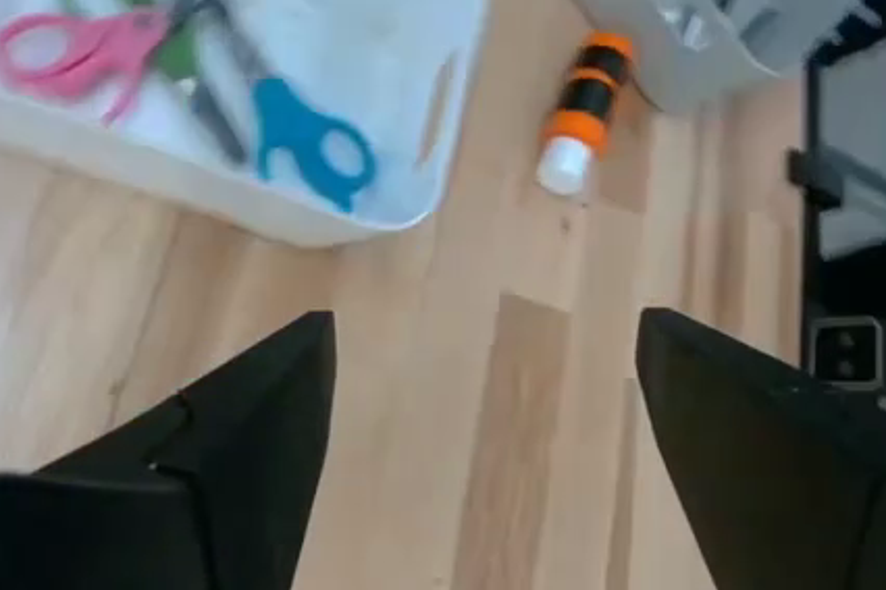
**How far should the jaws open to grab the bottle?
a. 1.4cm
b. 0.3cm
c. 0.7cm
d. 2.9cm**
d

